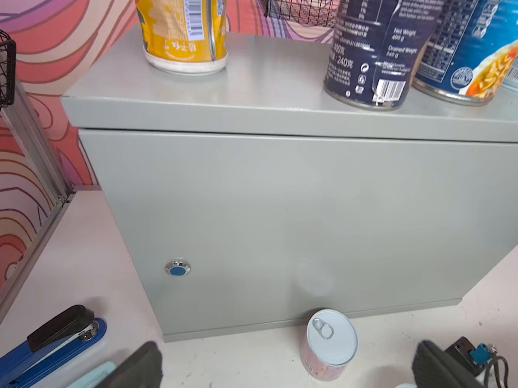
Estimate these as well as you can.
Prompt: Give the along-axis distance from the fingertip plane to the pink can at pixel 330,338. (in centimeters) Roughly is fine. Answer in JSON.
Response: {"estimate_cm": 19}

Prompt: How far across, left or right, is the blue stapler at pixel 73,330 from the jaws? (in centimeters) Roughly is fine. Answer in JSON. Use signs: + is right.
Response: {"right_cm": -28}

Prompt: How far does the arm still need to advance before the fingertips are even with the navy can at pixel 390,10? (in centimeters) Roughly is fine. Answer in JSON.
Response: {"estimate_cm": 15}

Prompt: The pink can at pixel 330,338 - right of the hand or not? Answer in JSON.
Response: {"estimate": true}

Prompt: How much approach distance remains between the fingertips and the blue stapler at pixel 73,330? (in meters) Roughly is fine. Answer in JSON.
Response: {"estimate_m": 0.19}

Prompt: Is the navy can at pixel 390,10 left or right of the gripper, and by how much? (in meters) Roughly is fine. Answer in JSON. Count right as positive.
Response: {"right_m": 0.07}

